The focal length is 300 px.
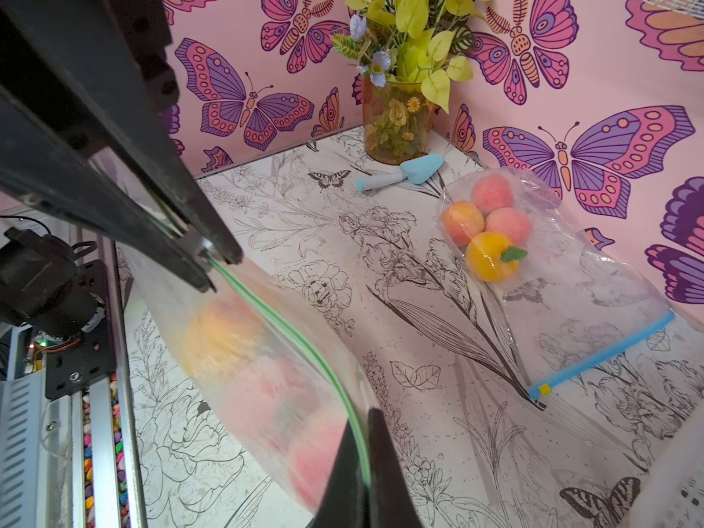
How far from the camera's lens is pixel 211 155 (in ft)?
2.295

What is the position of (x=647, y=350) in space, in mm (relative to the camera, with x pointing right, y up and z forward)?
(410, -111, 394)

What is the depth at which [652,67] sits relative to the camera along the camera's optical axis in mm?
375

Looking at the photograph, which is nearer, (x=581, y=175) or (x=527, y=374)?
(x=527, y=374)

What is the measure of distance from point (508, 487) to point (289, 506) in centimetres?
23.4

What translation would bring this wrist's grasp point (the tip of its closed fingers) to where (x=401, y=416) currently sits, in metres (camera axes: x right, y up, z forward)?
(0.056, -0.123, 0.263)

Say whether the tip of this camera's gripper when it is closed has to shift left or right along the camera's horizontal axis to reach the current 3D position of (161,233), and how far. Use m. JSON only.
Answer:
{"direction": "left", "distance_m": 0.061}

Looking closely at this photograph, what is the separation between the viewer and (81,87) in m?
0.078

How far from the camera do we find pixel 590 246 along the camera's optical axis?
496 mm

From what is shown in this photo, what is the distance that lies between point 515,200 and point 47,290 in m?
0.654

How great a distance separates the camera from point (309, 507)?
0.107 m

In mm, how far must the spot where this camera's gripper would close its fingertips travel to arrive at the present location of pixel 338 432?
14

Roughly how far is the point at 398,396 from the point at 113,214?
14.01 inches

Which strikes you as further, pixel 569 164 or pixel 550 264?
pixel 569 164

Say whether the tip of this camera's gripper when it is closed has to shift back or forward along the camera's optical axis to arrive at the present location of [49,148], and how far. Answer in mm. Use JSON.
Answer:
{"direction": "back", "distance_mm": 21}

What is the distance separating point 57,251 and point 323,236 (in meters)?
0.340

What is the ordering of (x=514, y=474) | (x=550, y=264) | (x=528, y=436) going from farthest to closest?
(x=550, y=264) → (x=528, y=436) → (x=514, y=474)

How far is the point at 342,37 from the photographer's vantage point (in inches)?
18.57

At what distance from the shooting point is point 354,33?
466mm

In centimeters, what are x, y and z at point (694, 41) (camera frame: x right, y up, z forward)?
(41.5, 25.0, 33.5)

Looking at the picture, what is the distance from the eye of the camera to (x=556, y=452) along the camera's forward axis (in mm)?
331

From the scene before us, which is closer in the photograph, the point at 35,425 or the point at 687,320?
the point at 35,425

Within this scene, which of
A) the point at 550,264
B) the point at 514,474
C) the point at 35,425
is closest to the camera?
the point at 514,474

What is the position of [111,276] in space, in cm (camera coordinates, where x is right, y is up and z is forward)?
(-38.1, -1.8, 49.2)

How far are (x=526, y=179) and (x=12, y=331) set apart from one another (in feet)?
2.659

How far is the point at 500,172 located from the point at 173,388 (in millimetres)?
571

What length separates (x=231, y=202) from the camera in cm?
58.9
